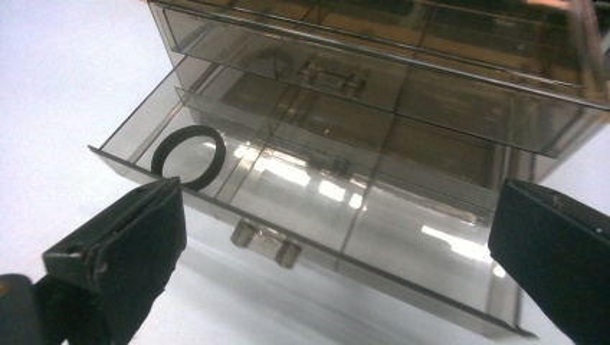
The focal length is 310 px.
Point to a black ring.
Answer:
(189,155)

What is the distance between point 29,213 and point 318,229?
20.3 centimetres

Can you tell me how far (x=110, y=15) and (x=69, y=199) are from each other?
0.269m

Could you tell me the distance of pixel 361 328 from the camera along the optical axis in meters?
0.173

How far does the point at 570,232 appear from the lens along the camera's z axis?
0.066m

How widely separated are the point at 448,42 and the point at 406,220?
5.29 inches

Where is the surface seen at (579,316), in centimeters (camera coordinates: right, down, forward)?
(5.6, 3.0, 6.4)

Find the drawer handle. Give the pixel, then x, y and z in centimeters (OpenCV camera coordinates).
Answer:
[265, 243], at (-1.9, 3.5, 15.5)

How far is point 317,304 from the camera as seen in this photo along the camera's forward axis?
181 mm

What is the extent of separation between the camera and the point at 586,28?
0.524ft

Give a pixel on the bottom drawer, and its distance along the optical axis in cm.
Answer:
(317, 209), 21.7 cm

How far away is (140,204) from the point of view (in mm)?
70

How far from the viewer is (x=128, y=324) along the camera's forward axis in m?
0.063

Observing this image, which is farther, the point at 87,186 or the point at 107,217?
the point at 87,186

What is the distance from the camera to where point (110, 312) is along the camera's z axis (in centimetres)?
5.8

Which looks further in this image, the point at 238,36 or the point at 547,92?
the point at 238,36

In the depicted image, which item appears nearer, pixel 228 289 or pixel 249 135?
pixel 228 289

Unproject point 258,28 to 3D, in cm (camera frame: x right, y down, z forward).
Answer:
(-2.4, -7.5, 16.1)

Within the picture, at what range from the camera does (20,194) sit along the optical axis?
22.8cm
